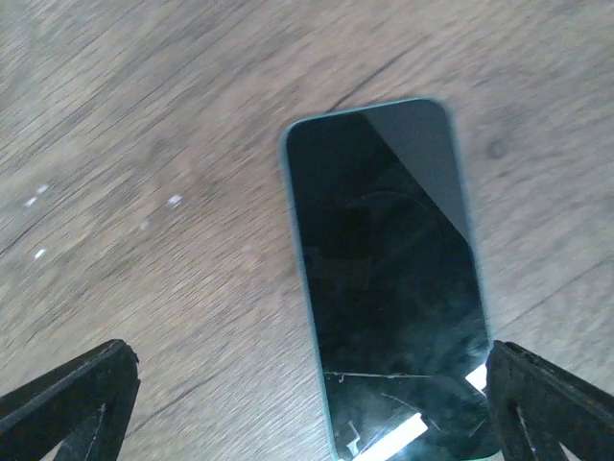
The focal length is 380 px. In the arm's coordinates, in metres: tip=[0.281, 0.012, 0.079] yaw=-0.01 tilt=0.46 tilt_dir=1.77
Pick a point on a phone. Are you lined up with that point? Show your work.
Phone: pixel (376, 196)
Where the gripper would land: (326, 313)
Gap right in the image ≈ 0.021 m
Gap up in the image ≈ 0.049 m
Image right, in the arm's axes = (cos(yaw), sin(yaw)) = (cos(-0.01), sin(-0.01)) = (1.000, -0.010)
Image up, in the arm's axes = (-sin(yaw), cos(yaw)) = (0.010, 1.000)
Move = gap right × image right + gap up × image up = 0.021 × (1.000, -0.010) + 0.049 × (0.010, 1.000) = (0.021, 0.049) m
New position = tip + move = (0.281, 0.012) + (0.021, 0.049) = (0.302, 0.061) m
Length of the move = √(0.021² + 0.049²) = 0.053 m
Lined up (within 0.02 m)? 0.053 ≥ 0.02, so no
